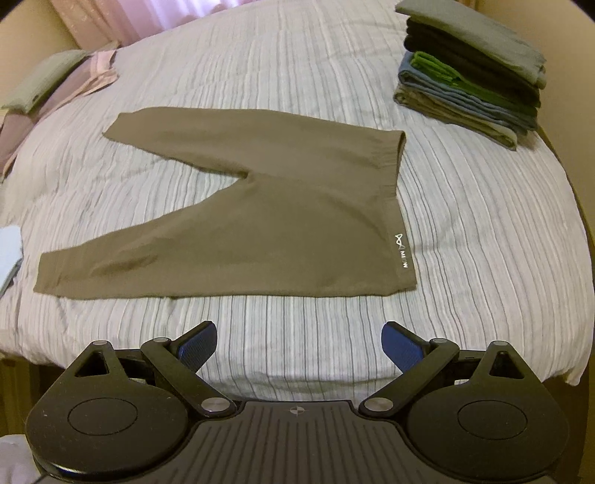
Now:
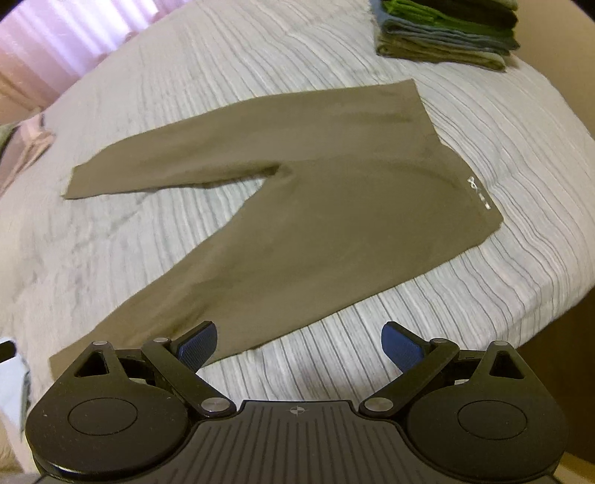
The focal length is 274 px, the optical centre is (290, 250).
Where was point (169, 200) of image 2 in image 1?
[172, 170]
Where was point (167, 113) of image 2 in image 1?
[203, 98]
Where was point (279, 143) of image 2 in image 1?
[262, 154]
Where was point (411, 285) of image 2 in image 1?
[298, 301]
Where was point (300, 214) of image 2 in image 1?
[244, 214]
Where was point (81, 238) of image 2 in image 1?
[102, 173]
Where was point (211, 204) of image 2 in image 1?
[197, 184]
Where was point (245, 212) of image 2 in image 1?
[213, 199]
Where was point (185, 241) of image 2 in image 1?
[167, 205]
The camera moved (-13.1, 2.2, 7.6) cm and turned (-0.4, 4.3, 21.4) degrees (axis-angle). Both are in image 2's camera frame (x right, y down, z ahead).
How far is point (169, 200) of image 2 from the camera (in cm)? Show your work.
In image 1: (172, 170)
Lens distortion: too large to triangulate
Estimated depth ≈ 43.4 cm
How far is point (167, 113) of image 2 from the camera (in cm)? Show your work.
In image 1: (203, 98)
Lens distortion: too large to triangulate
Estimated depth ≈ 52.0 cm
